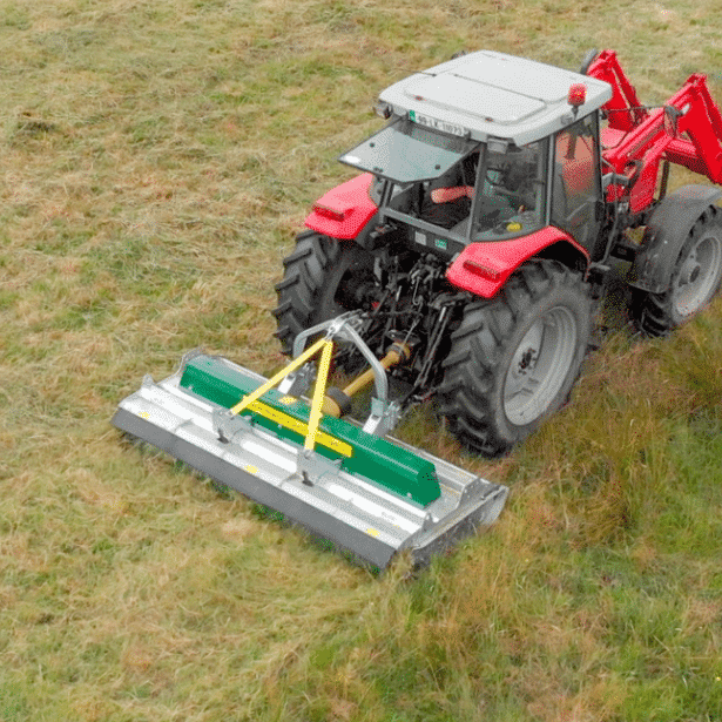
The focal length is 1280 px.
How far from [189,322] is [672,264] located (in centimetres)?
295

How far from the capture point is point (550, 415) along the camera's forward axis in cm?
706

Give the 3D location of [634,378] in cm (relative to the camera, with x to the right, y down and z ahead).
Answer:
(159, 10, 747)

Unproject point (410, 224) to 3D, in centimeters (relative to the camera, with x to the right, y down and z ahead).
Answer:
(26, -73, 683)

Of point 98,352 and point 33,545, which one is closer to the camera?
point 33,545

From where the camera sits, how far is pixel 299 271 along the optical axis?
6956mm

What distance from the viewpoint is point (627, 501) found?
6517 millimetres

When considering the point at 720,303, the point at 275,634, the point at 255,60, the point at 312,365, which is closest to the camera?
the point at 275,634

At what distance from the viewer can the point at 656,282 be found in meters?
7.61

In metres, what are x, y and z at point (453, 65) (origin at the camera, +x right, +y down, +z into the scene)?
(0.53, -1.70, 7.38)

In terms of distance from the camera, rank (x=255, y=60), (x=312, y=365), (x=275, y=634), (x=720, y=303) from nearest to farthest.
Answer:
(x=275, y=634), (x=312, y=365), (x=720, y=303), (x=255, y=60)

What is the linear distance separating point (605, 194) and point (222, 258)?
2684 millimetres

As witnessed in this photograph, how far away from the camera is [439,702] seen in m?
5.44

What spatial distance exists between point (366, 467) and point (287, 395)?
711 millimetres

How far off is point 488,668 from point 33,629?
204cm

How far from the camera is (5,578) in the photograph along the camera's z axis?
5.99 m

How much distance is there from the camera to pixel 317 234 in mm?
7050

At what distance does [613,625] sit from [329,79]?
6768 millimetres

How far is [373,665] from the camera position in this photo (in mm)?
5554

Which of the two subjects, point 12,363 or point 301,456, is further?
point 12,363

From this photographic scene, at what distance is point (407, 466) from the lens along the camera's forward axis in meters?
6.12

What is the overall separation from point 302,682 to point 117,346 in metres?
2.99

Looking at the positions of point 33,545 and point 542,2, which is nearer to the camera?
point 33,545
